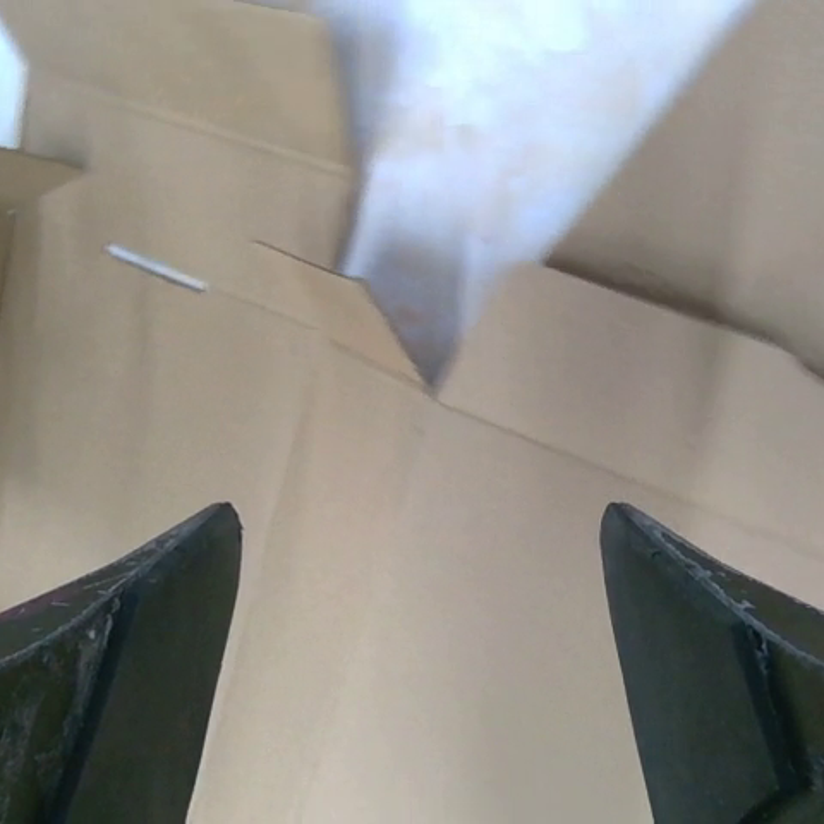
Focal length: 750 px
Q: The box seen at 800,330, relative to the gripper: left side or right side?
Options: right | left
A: right
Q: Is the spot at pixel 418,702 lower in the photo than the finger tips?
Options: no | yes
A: yes
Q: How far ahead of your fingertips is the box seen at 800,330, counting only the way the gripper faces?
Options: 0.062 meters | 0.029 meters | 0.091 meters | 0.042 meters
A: 0.091 meters
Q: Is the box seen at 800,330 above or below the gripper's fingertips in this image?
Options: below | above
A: above
